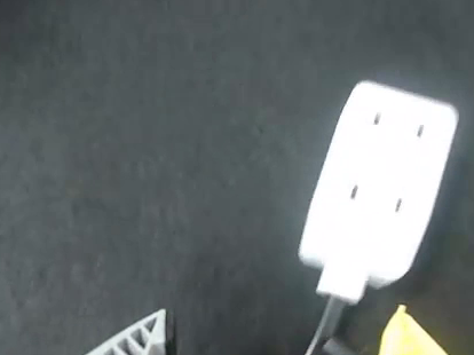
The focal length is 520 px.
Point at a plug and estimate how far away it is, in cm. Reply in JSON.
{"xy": [376, 192], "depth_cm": 13.6}
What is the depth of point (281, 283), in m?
0.15
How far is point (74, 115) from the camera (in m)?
0.16
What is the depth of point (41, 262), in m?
0.15
